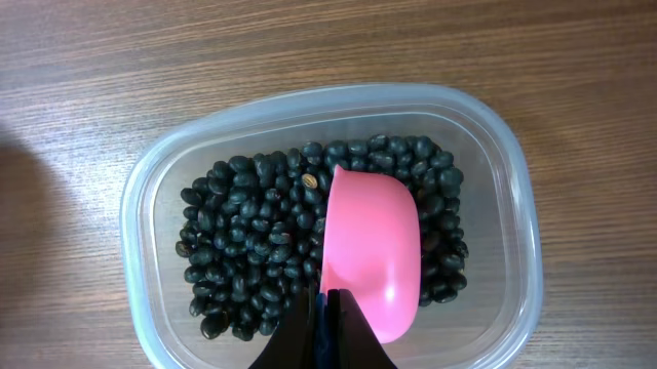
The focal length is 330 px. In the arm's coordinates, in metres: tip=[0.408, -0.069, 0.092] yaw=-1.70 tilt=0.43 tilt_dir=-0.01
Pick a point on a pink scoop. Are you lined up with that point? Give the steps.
Pink scoop: at (375, 273)
Spot straight below the gripper: (335, 241)
Offset right in the picture ≈ 0.017 m
Offset up in the picture ≈ 0.002 m
Picture right, in the arm's axes = (cos(yaw), sin(yaw)) = (cos(-1.70), sin(-1.70)) = (-0.129, -0.992)
Picture up, in the arm's axes = (-sin(yaw), cos(yaw)) = (0.992, -0.129)
Move = offset right × picture right + offset up × picture up = 0.017 × (-0.129, -0.992) + 0.002 × (0.992, -0.129) = (0.000, -0.017) m
Target = tip + move = (0.408, -0.069) + (0.000, -0.017) = (0.408, -0.086) m
Length of the move = √(0.000² + (-0.017)²) = 0.017 m
Lined up (within 0.02 m)? 0.017 < 0.02, so yes
